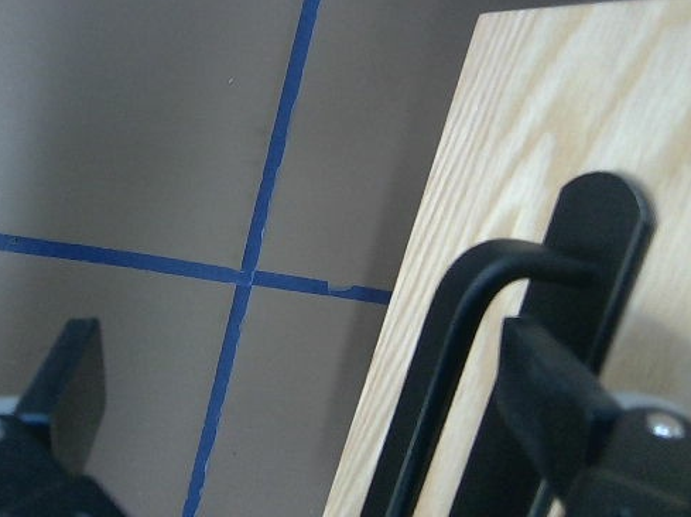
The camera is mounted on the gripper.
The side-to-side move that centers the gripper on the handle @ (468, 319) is 39 millimeters right.
